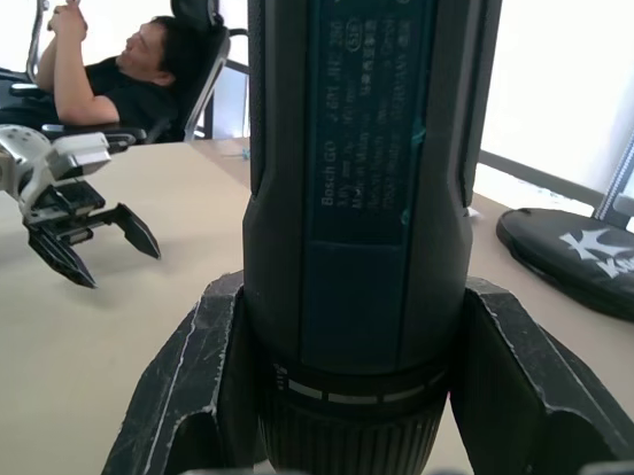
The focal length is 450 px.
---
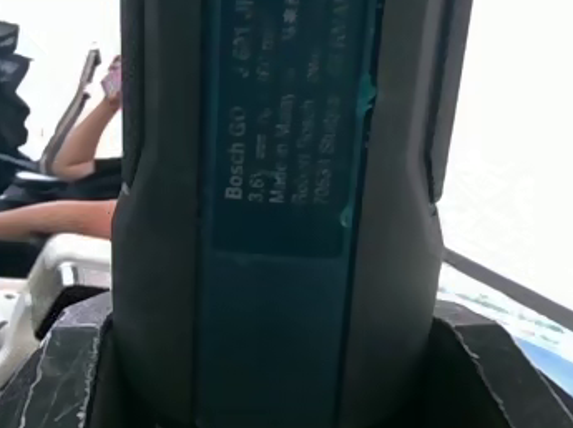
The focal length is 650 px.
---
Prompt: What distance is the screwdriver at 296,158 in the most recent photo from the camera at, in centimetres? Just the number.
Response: 6.2

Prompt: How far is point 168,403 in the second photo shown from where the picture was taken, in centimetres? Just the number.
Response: 7.1

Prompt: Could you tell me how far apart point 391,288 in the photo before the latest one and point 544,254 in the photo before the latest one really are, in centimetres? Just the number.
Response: 58.6

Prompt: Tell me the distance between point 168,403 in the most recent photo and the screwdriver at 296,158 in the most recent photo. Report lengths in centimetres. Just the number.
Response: 3.1

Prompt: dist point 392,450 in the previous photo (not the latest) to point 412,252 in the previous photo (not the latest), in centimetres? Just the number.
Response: 3.7

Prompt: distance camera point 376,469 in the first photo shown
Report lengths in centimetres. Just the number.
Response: 7.9

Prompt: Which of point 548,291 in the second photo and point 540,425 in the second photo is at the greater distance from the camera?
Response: point 548,291 in the second photo

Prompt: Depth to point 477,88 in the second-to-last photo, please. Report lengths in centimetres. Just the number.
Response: 6.1

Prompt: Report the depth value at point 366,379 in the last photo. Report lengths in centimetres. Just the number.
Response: 7.0

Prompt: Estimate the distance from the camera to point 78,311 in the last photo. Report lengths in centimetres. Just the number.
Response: 8.2

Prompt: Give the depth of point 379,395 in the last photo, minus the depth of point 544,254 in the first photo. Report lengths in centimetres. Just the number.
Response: -50.6

